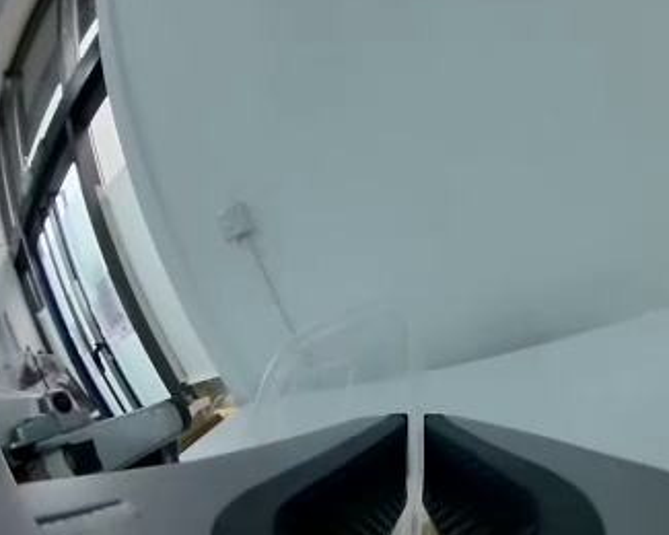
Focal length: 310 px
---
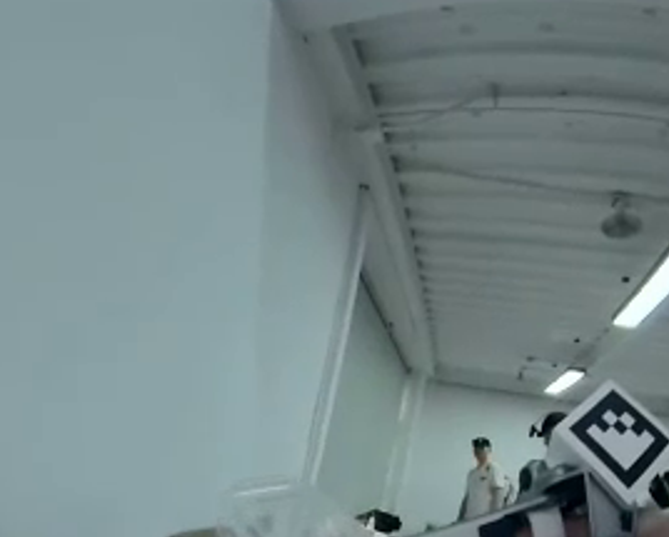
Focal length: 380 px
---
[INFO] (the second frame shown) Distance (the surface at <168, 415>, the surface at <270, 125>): 93.9 cm.
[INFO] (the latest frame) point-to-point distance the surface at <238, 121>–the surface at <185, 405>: 79.1 cm.
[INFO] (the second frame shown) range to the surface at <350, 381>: 274.7 cm.
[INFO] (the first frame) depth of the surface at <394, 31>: 56.5 cm.
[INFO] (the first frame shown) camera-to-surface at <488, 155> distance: 54.5 cm.
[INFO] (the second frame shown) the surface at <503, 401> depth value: 461.8 cm.
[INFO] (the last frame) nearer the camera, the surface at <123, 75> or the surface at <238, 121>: The surface at <123, 75>.
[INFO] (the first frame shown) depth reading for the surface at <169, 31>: 84.4 cm.
